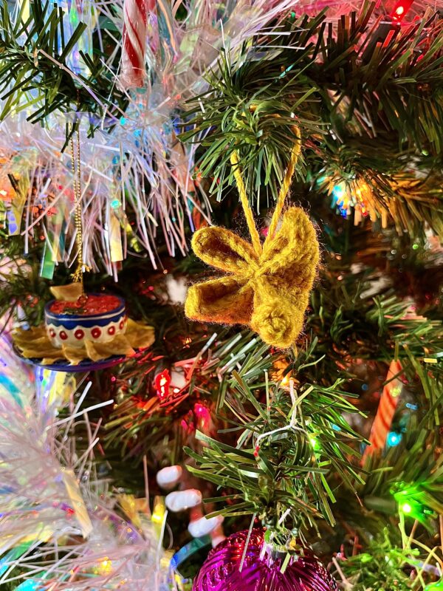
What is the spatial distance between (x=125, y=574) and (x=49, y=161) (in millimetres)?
357

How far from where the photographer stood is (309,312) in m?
0.41

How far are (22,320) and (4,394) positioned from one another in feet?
0.47

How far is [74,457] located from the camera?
390 millimetres

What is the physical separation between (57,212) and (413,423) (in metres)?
0.39

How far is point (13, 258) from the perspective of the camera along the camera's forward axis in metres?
0.49

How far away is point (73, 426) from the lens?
1.36 ft

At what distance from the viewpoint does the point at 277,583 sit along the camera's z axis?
265 millimetres

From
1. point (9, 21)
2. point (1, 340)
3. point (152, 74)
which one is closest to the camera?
point (9, 21)

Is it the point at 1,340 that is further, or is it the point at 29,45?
the point at 1,340

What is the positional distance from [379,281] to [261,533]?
0.31 metres

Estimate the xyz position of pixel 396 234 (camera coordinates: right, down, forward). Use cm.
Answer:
(18, -6, 44)

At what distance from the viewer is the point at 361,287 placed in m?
0.41

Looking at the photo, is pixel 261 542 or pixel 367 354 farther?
pixel 367 354

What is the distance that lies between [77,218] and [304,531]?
0.33 m

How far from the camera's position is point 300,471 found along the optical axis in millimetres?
230

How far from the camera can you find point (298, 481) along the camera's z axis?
9.4 inches

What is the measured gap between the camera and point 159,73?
0.99ft

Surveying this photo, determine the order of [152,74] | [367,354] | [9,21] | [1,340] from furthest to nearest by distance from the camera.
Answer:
[1,340], [367,354], [152,74], [9,21]

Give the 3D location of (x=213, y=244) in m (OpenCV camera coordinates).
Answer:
(0.00, -0.03, 0.27)

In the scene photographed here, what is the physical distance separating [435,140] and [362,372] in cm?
33

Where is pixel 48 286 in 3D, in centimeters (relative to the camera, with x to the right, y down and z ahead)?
(-20, -1, 50)

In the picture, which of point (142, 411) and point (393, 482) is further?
point (142, 411)
